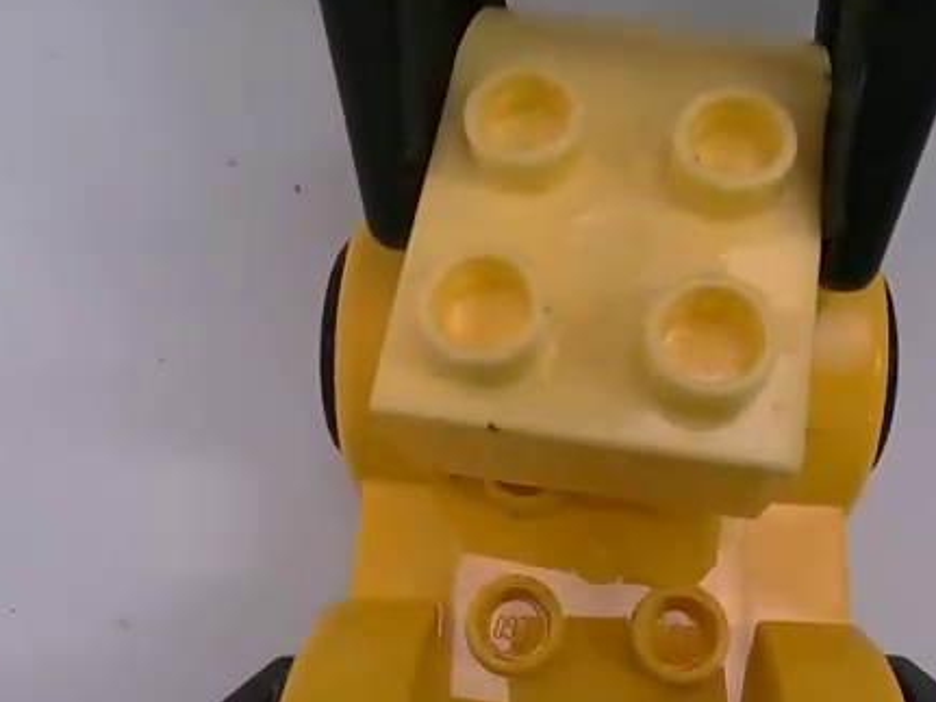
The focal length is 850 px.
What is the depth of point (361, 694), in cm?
7.3
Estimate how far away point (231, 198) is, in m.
0.124
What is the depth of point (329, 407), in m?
0.095
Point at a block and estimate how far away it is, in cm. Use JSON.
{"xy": [600, 333], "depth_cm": 6.4}
